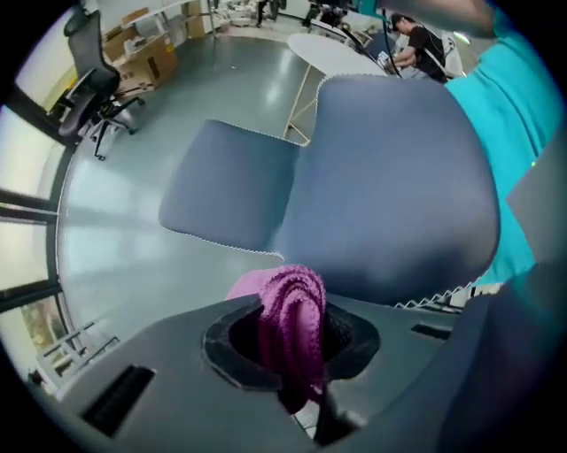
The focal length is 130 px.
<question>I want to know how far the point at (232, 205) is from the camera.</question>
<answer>About 0.355 m.</answer>
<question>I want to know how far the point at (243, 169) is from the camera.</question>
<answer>About 0.369 m.</answer>
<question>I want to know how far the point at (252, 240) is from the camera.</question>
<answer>About 0.362 m.</answer>
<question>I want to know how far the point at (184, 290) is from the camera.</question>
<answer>About 0.659 m.</answer>
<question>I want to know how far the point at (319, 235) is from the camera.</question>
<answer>About 0.237 m.</answer>
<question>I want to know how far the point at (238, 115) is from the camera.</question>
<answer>About 0.821 m.</answer>
